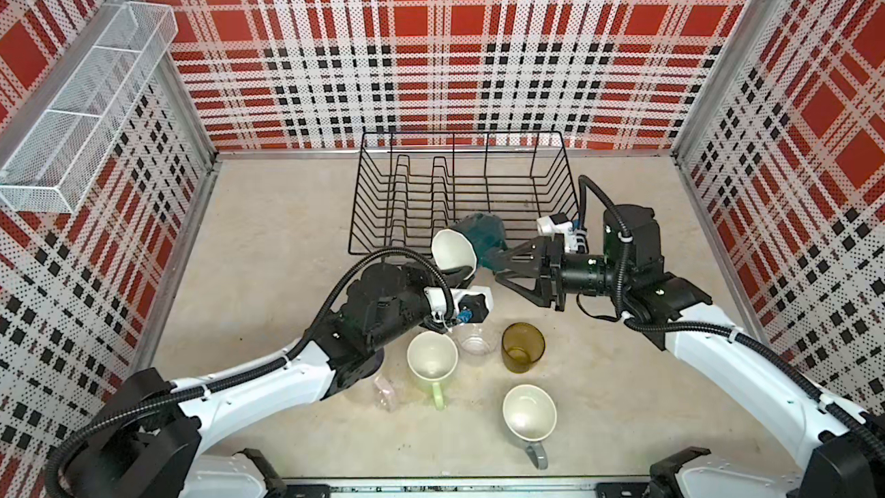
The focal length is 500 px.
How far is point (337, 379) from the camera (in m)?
0.595
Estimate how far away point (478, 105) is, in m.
1.205
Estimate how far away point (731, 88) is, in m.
1.080
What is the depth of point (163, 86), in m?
1.069
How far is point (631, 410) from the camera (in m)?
0.850
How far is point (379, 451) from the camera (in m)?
0.816
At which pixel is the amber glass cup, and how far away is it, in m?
(523, 345), 0.901 m
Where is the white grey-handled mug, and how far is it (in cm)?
(530, 413), 85.1 cm
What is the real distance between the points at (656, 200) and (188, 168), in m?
1.101
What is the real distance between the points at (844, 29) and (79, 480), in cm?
115.2
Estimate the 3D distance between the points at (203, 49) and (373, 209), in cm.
48.9
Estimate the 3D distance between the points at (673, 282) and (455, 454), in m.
0.444
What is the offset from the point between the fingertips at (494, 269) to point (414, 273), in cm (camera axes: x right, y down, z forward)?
-11.9, 0.3, -2.9
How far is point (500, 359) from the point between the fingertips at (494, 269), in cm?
22.8
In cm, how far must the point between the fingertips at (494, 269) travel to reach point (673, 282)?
24.2
